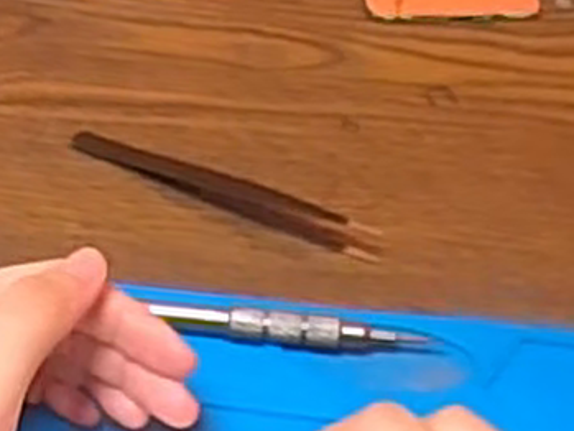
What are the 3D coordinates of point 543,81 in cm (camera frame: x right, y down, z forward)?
(9.6, -5.2, 49.3)

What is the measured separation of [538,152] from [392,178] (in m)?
0.056

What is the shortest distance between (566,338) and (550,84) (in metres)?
0.126

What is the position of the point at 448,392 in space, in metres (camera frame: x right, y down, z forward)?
(0.046, 0.052, 0.379)

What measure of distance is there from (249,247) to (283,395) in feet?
0.200

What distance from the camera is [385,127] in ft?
1.504

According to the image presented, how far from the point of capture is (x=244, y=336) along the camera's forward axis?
38.1cm

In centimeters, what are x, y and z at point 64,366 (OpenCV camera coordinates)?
(-6.2, 4.2, 34.4)

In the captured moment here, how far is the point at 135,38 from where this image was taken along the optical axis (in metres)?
0.486

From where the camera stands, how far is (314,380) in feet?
1.253

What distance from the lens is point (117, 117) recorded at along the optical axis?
45.3cm

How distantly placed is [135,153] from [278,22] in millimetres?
96

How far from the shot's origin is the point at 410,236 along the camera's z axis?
0.423 meters

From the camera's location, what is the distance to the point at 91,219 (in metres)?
0.417

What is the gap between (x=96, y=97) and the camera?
460 mm

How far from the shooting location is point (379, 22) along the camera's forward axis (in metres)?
0.507
